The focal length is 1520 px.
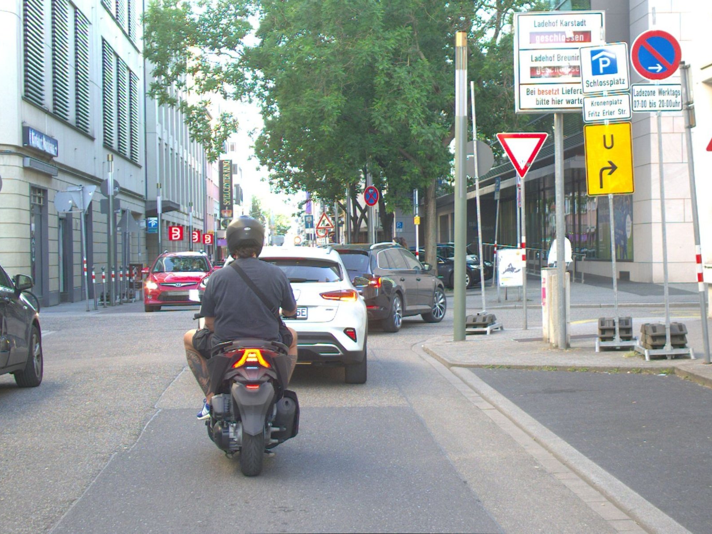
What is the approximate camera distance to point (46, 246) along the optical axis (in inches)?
1637

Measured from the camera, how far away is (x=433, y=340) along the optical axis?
23.8m

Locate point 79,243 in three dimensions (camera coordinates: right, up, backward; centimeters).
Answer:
(-890, 75, -4923)

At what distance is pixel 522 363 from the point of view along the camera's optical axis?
18159 mm

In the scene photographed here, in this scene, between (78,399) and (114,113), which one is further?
(114,113)

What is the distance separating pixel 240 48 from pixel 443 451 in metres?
34.2

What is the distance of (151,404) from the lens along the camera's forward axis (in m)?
14.5

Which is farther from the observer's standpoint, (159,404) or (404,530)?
(159,404)

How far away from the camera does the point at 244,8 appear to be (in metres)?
41.1

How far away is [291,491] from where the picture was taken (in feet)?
31.0

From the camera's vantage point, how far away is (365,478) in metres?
10.0

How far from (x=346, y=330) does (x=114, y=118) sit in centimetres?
4226

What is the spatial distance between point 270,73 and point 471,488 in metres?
33.4

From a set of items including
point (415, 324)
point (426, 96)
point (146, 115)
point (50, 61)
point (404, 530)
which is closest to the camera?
point (404, 530)

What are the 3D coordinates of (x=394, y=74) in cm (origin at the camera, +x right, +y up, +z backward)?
(95, 463, -3701)

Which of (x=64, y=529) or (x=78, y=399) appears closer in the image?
(x=64, y=529)

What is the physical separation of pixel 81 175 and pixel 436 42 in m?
13.4

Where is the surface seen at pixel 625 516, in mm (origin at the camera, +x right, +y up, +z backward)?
(1542, -1421, -8722)

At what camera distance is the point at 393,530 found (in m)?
8.30

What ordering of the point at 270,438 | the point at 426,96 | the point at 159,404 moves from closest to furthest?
1. the point at 270,438
2. the point at 159,404
3. the point at 426,96

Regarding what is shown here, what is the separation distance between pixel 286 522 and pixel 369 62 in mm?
33489

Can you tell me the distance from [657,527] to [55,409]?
7.50 meters

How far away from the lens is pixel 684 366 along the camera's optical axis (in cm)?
1679
